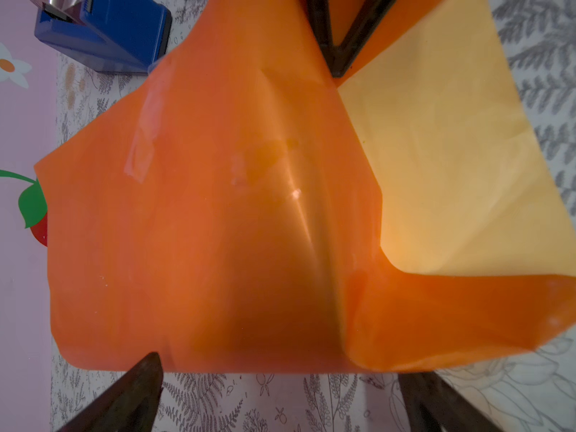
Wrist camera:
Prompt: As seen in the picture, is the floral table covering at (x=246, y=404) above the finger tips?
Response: No

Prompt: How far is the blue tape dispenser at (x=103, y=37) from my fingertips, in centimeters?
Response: 29.0 cm

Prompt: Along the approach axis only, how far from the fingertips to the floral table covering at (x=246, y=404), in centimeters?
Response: 4.0 cm

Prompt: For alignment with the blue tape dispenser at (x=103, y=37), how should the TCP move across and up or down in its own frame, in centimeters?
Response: Left 16.2 cm / up 13.0 cm

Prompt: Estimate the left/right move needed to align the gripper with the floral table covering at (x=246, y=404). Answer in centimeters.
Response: Left 2.8 cm

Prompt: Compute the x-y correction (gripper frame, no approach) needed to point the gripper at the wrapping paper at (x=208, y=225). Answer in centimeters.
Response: Left 3.1 cm / up 4.4 cm

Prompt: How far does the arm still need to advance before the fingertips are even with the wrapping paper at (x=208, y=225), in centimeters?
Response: 2.5 cm

